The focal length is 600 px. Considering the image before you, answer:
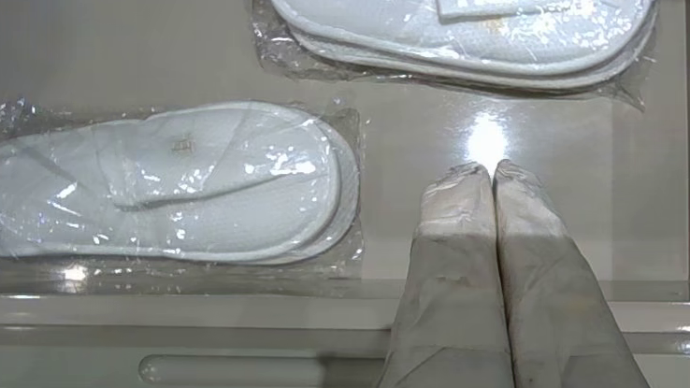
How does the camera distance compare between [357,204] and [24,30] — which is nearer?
[357,204]

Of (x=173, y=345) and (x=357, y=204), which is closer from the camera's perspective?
(x=173, y=345)

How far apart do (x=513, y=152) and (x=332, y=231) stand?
0.457ft

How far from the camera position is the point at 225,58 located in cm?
46.3

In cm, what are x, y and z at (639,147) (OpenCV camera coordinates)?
(20.9, -3.4, 40.3)

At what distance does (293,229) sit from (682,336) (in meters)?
0.248

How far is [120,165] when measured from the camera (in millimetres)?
429

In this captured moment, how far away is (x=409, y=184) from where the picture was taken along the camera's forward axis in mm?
429

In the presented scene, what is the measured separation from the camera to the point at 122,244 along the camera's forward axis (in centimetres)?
42.6

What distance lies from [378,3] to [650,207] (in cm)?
23.6

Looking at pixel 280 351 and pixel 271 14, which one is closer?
pixel 280 351

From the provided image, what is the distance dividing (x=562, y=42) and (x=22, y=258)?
0.389 metres

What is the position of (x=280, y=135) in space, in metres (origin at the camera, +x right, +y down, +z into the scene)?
(-0.041, -0.039, 0.417)

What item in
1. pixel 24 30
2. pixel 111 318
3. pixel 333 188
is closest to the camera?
pixel 111 318

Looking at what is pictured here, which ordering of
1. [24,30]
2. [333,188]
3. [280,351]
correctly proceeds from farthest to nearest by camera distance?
1. [24,30]
2. [333,188]
3. [280,351]

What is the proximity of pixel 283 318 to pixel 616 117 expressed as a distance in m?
0.279

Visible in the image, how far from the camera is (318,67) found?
17.58 inches

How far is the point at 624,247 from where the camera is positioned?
40.0 cm

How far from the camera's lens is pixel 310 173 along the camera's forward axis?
0.410m

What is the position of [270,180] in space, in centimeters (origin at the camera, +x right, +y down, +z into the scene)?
(-4.7, -0.8, 41.2)

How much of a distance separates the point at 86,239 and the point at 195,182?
0.274 feet

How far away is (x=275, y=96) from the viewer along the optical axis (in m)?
0.453

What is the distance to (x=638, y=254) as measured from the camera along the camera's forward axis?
0.398 meters
